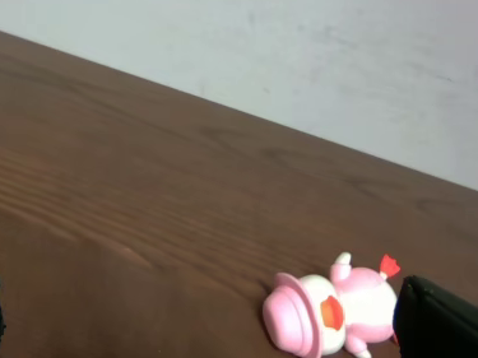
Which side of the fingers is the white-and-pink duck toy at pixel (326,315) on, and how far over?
8.9 centimetres right
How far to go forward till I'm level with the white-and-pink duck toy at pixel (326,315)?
about 12.6 centimetres
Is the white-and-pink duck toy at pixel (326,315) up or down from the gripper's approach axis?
down
